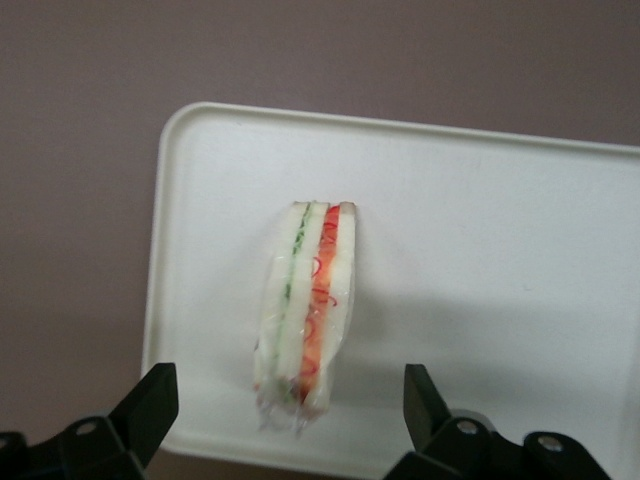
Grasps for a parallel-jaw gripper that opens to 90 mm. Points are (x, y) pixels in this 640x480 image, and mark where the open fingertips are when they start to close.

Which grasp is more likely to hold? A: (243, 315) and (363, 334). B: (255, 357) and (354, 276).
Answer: A

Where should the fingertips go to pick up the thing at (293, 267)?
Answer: [[244, 312], [365, 323]]

